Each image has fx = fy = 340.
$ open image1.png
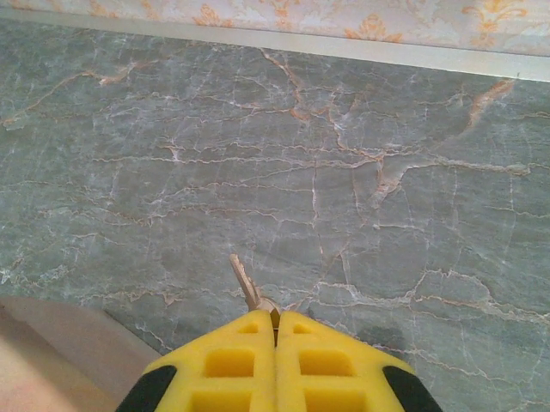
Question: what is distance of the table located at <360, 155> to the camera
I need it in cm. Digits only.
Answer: 19.3

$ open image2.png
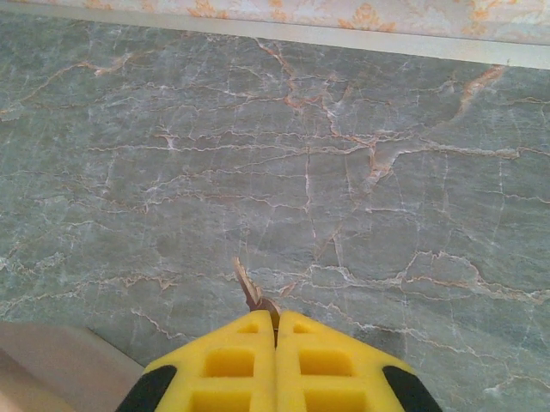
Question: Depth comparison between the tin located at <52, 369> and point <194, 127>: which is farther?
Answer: point <194, 127>

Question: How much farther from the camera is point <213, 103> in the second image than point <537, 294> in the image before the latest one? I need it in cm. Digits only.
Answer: 8.9

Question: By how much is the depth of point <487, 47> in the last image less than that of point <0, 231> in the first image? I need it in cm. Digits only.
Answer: 3.6

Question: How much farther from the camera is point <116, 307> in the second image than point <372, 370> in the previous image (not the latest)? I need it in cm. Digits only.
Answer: 12.6

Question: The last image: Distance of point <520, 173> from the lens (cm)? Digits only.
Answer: 16.5

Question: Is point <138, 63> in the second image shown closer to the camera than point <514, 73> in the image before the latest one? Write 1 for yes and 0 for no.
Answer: 0

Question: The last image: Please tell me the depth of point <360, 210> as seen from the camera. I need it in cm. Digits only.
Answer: 17.7

